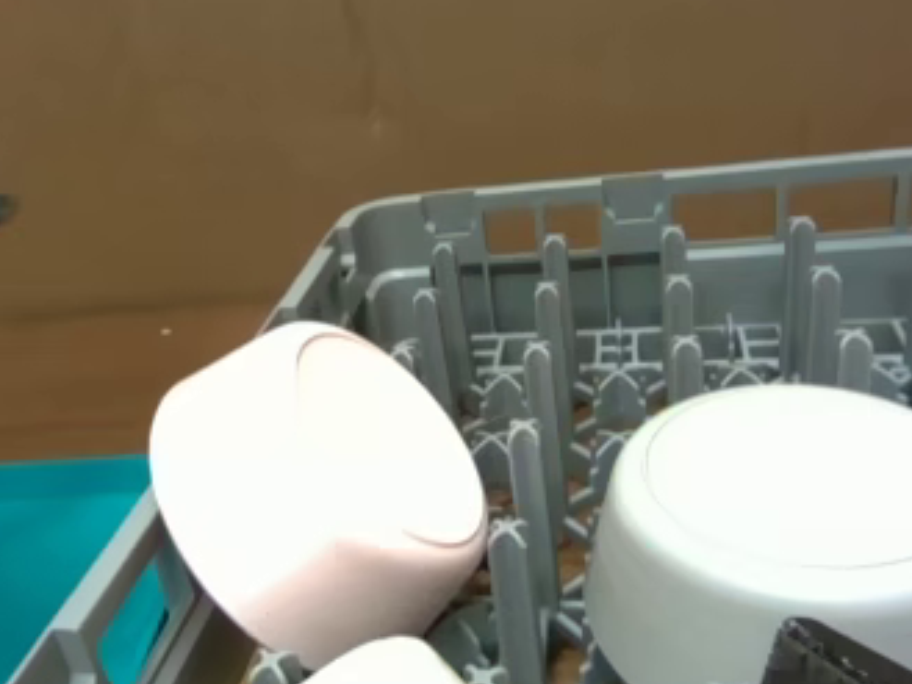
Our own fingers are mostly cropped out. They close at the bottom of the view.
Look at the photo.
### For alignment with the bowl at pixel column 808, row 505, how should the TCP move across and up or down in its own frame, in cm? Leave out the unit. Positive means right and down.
[12.1, 6.2]

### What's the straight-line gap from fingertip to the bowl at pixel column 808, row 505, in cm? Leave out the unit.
17.9

